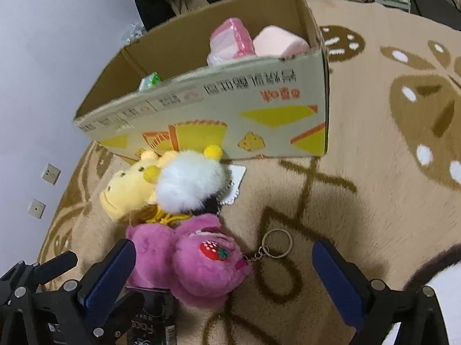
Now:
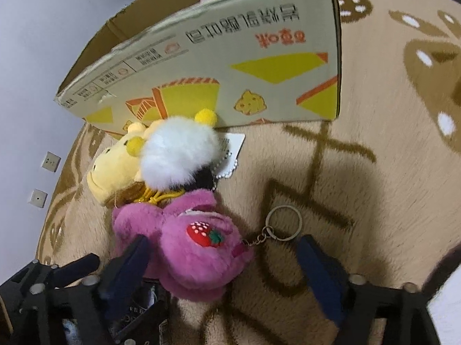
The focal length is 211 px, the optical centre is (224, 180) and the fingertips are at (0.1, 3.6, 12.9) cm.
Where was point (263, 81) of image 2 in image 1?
[263, 125]
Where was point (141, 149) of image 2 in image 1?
[157, 177]
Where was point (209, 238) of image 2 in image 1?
[217, 253]
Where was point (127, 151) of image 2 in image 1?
[143, 177]
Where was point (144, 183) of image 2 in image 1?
[157, 206]
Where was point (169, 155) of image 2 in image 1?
[184, 185]
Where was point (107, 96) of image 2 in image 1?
[126, 127]
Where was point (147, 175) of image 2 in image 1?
[162, 200]
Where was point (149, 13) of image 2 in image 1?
[163, 45]
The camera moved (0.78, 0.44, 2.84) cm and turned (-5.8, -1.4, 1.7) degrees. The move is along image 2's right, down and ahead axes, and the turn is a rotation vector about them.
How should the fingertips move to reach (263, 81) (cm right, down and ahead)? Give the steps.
In image 1: (263, 125)
Lens distortion: too large to triangulate
Depth ≈ 11.7 cm
Right of the camera ≈ 2.4 cm
Down from the camera ≈ -6.0 cm
From the fingertips = (right, down, depth) - fingertips = (2.4, -6.0, 11.7) - (0.1, 3.6, 12.9) = (2.3, -9.6, -1.2) cm
Would the fingertips close on that exact spot? no
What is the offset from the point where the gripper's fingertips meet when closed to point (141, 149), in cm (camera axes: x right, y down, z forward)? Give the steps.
In image 1: (157, 177)
Lens distortion: too large to triangulate
Depth ≈ 14.6 cm
Right of the camera ≈ -6.1 cm
Down from the camera ≈ -2.3 cm
From the fingertips = (right, down, depth) - fingertips = (-6.1, -2.3, 14.6) - (0.1, 3.6, 12.9) = (-6.2, -5.9, 1.7) cm
Would the fingertips close on that exact spot? no
